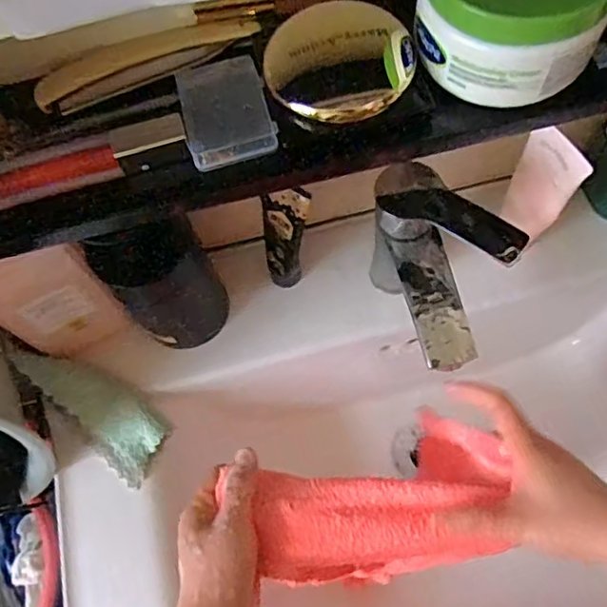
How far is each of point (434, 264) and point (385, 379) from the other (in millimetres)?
227

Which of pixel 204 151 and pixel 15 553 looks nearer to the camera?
pixel 204 151

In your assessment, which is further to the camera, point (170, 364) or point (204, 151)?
point (170, 364)

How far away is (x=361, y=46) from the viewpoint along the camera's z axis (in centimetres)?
31.0

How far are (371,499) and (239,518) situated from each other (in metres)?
0.095

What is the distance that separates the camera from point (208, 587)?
0.386m

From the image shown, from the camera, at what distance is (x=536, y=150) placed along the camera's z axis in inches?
19.16

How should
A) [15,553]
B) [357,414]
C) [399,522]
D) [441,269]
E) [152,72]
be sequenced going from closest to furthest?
[152,72] → [399,522] → [441,269] → [357,414] → [15,553]

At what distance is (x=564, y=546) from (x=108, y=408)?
0.389 metres

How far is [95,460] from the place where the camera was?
1.785ft

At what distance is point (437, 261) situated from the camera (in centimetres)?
46.9

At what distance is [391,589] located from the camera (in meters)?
0.592

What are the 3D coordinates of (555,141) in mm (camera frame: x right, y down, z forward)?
(194, -125, 463)

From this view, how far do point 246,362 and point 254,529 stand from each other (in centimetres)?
22.2

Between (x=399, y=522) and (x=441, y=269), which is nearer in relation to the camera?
(x=399, y=522)

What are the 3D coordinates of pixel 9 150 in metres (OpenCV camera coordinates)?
(-0.159, -0.082, 0.324)

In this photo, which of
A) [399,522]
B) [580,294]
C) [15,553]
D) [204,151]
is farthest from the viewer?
[15,553]

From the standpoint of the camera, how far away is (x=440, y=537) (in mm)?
414

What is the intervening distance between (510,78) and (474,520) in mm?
270

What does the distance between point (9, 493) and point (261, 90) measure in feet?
1.475

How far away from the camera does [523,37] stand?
274mm

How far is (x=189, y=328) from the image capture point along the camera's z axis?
1.748 feet

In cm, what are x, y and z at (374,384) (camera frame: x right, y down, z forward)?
(7.9, 9.1, 66.9)
